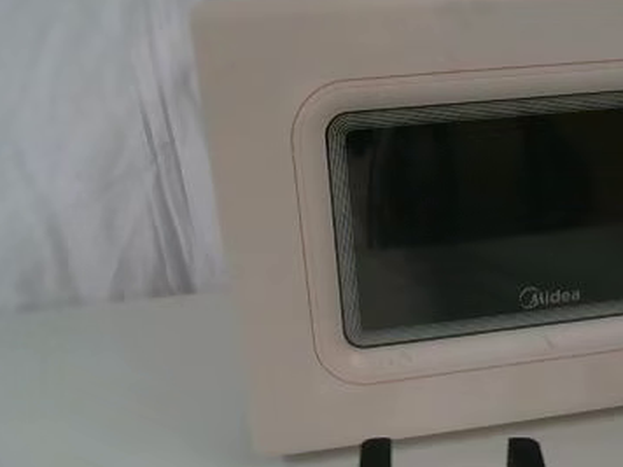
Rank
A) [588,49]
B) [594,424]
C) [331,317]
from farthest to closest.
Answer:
[594,424]
[331,317]
[588,49]

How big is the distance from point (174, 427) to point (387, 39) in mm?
277

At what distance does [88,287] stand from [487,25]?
0.514m

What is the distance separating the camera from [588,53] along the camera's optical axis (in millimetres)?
312

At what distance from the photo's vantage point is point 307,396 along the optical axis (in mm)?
364

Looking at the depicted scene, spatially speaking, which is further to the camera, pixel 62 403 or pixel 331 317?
pixel 62 403

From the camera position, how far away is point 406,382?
36.5 centimetres

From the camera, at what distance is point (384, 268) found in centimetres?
34.8

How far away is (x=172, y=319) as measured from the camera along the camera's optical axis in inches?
23.50

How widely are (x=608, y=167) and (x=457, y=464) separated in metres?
0.179

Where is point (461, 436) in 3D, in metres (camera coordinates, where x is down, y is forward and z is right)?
(0.117, 0.392, 0.086)

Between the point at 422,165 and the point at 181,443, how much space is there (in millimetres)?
230

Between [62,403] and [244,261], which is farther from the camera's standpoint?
[62,403]

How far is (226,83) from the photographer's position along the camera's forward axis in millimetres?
306

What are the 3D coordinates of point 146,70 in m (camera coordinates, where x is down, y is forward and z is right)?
(-0.147, 0.650, -0.147)

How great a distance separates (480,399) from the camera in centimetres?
37.2

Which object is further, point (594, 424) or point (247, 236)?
point (594, 424)

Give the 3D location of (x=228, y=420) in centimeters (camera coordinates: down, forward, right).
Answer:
(11.7, 44.7, -5.1)

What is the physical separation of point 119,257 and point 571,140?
1.589ft

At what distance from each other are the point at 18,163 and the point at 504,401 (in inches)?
19.69

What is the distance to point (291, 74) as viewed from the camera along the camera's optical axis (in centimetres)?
30.7

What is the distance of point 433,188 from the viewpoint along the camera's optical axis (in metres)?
0.335

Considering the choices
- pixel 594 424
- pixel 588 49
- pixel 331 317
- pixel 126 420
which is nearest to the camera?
pixel 588 49
